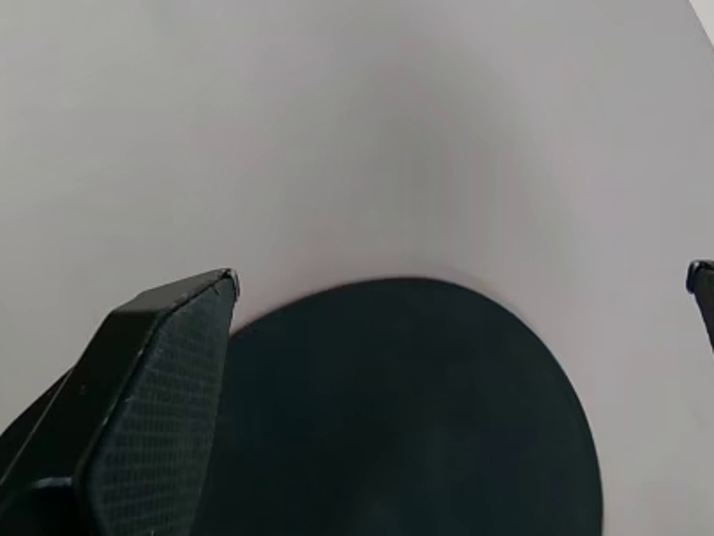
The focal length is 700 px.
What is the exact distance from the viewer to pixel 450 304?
0.776ft

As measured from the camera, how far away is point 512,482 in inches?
8.83

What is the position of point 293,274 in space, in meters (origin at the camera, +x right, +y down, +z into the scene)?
(-0.019, 0.002, 0.217)

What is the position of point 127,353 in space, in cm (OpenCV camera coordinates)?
(-2.3, 0.9, 7.2)

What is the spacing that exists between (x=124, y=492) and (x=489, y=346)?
0.184m

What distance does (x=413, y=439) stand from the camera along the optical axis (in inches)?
8.47

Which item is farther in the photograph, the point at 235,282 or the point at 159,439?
the point at 235,282

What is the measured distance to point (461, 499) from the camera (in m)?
0.214

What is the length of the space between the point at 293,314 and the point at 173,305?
13.2 centimetres

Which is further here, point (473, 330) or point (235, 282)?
point (473, 330)

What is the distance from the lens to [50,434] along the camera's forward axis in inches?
2.53

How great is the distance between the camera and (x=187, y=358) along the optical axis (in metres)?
0.084

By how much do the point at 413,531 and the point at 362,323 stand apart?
0.063 meters

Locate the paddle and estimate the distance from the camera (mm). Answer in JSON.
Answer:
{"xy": [416, 466], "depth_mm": 211}

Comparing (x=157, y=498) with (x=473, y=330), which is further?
(x=473, y=330)

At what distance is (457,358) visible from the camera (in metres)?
0.233

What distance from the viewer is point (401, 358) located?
0.738 feet

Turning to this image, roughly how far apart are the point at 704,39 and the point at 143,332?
0.357 meters
